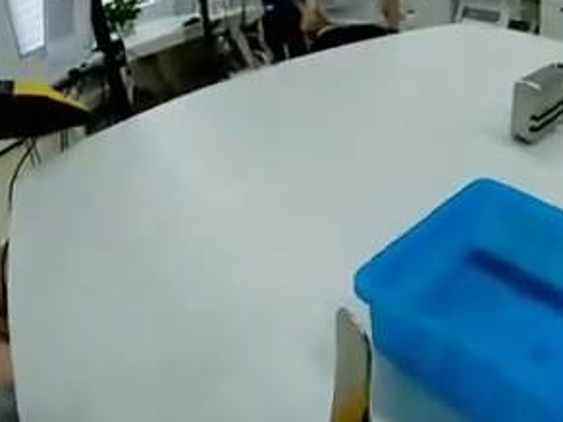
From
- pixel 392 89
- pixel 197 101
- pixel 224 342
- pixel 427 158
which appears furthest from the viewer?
pixel 197 101

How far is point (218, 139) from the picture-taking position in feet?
1.61

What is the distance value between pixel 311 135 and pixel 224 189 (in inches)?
5.02

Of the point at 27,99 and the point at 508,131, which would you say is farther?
the point at 508,131

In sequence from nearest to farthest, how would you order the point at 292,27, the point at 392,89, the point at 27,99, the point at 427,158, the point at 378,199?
the point at 27,99, the point at 378,199, the point at 427,158, the point at 392,89, the point at 292,27

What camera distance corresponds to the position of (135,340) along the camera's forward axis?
9.81 inches

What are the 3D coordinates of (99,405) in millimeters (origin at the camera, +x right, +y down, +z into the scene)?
(-115, 114, 210)

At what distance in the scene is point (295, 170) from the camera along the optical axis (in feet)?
1.29

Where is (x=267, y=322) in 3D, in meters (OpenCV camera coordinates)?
(-0.010, 0.068, 0.243)

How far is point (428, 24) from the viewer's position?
2.66m

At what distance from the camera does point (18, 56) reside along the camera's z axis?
3.33 metres

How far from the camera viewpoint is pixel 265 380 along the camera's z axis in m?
0.21

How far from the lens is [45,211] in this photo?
44.0cm

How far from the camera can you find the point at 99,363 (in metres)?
0.24

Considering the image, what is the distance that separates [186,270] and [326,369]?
0.14 metres

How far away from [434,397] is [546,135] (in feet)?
1.12

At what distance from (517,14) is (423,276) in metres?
2.83

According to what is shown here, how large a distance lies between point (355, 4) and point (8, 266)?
1756mm

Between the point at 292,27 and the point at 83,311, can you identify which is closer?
the point at 83,311

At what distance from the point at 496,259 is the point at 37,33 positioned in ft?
14.78

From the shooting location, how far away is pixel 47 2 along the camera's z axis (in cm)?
73.7

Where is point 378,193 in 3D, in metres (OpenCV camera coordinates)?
(0.081, -0.015, 0.335)

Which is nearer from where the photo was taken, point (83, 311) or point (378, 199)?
point (83, 311)
